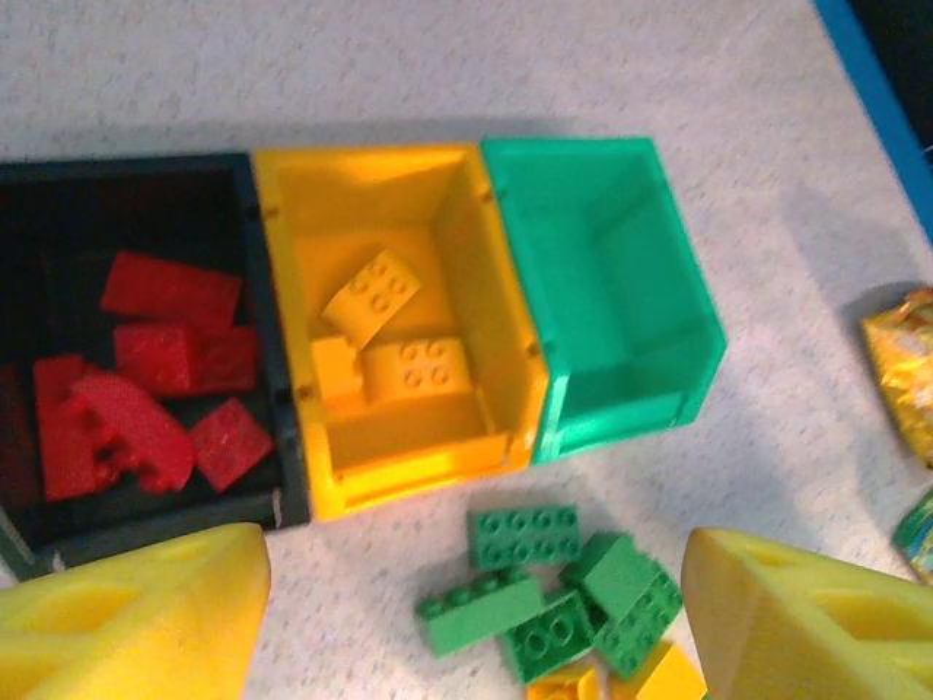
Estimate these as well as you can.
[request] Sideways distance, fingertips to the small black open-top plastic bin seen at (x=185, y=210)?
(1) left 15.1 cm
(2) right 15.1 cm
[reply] 1
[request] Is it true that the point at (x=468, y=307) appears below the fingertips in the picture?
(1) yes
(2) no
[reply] 2
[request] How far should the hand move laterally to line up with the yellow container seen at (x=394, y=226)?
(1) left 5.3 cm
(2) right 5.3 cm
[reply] 1
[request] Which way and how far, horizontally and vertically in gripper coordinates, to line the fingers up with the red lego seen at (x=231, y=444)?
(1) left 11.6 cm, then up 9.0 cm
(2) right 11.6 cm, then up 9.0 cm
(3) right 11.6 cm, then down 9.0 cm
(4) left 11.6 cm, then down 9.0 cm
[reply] 4
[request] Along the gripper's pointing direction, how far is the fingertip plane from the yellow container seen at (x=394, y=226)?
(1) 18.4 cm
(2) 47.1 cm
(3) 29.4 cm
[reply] 3
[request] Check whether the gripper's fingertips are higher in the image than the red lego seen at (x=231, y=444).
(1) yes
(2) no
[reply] 2
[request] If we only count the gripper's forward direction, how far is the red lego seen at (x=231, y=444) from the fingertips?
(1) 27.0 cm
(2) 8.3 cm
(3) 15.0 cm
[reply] 3
